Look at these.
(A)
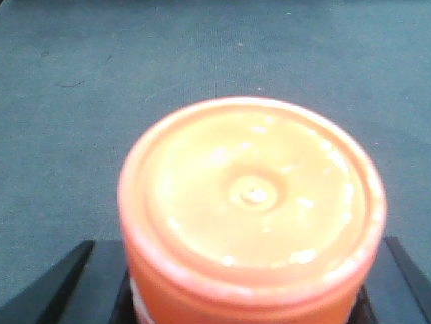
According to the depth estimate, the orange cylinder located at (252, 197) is 9 cm from the camera.
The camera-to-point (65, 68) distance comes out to 71 cm.
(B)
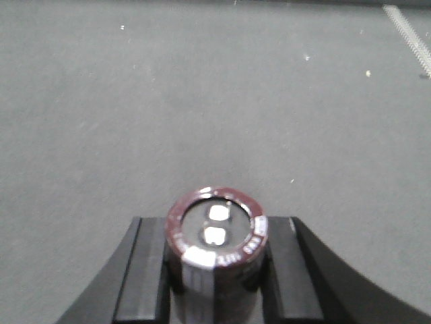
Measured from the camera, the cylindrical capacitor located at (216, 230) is 9 cm away.
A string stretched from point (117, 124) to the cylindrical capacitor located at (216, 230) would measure 36 cm.
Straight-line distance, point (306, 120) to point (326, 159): 7 cm.
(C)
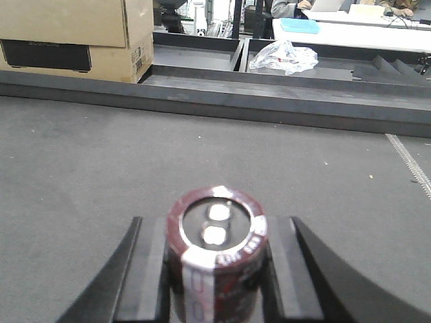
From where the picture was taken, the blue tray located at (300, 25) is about 214 cm away.
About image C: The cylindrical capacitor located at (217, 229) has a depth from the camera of 10 cm.
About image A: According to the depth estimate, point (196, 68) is 70 cm from the camera.
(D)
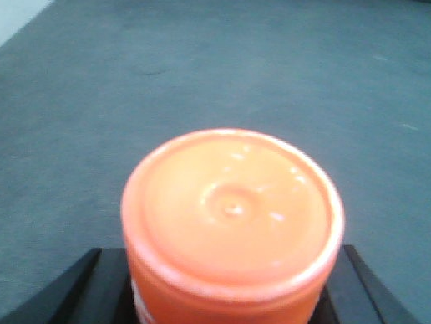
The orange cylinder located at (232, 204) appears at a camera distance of 9 cm.
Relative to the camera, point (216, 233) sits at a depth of 8 cm.
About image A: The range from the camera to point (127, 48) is 75 cm.
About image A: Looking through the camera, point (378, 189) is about 10 cm away.
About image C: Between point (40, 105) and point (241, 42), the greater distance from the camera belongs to point (241, 42).
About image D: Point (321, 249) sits 8 cm from the camera.
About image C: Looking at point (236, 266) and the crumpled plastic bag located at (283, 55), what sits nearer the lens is point (236, 266).
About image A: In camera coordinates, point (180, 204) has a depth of 9 cm.
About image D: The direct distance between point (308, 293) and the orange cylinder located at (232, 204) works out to 2 cm.
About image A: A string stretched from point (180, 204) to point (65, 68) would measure 67 cm.
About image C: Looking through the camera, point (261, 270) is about 9 cm away.
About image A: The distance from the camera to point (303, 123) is 11 cm.
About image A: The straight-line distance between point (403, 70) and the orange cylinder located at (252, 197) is 67 cm.
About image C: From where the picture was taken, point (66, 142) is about 77 cm away.
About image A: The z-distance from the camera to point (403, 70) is 69 cm.
